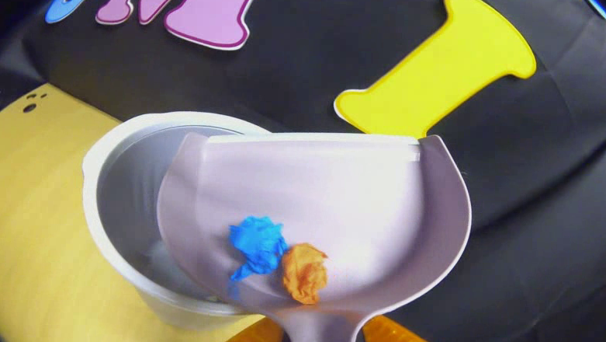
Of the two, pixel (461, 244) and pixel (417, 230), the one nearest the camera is pixel (461, 244).
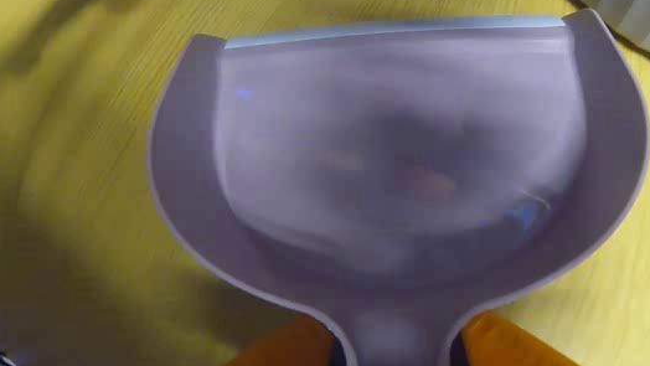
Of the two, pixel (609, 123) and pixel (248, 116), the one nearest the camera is pixel (609, 123).
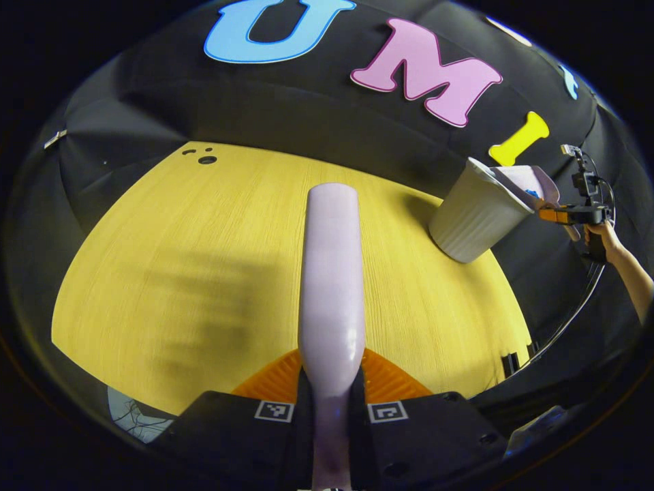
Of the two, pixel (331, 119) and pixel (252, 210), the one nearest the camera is pixel (252, 210).
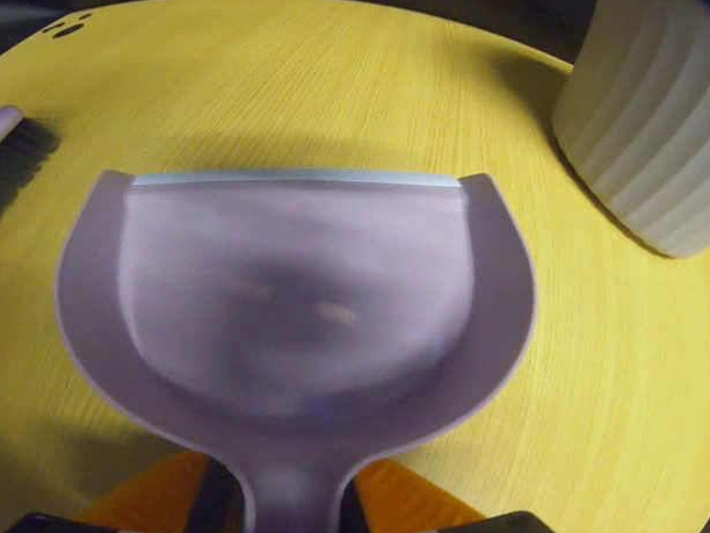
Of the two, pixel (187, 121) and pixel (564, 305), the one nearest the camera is pixel (564, 305).
